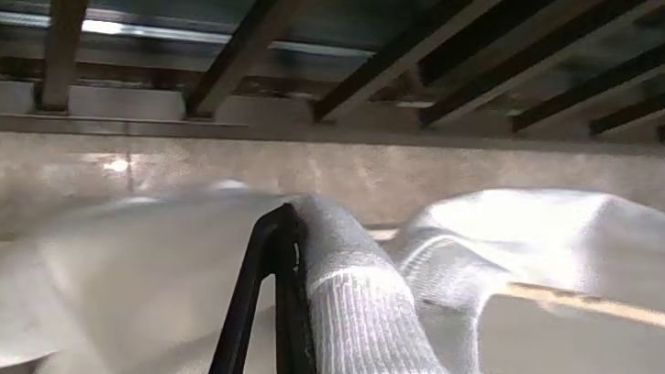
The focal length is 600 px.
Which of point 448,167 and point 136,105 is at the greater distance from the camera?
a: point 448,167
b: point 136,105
a
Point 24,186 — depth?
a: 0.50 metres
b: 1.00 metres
a
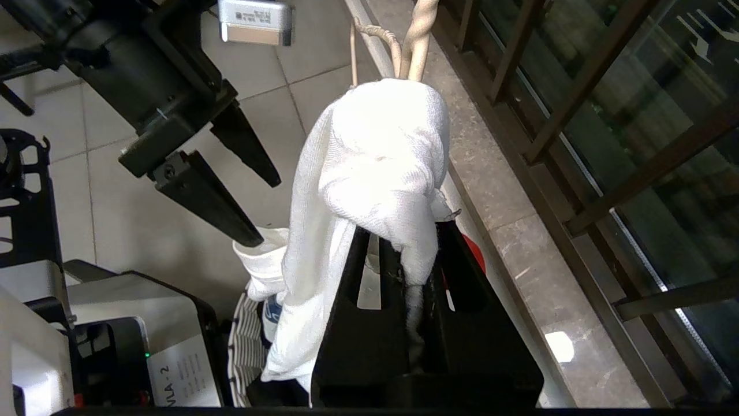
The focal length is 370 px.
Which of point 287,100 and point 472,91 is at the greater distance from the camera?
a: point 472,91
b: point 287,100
b
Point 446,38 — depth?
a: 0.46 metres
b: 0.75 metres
b
